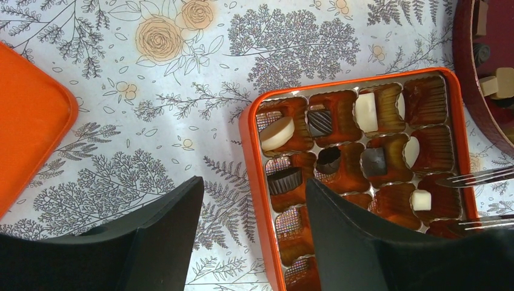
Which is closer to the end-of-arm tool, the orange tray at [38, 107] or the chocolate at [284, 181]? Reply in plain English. Of the orange tray at [38, 107] and the chocolate at [284, 181], the one closer to the gripper's fingertips is the chocolate.
